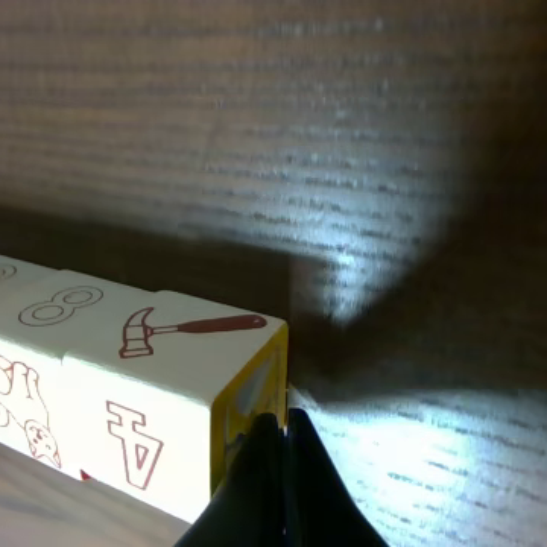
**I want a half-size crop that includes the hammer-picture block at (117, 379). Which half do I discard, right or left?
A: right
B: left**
A

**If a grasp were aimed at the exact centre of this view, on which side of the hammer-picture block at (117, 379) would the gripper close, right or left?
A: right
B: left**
A

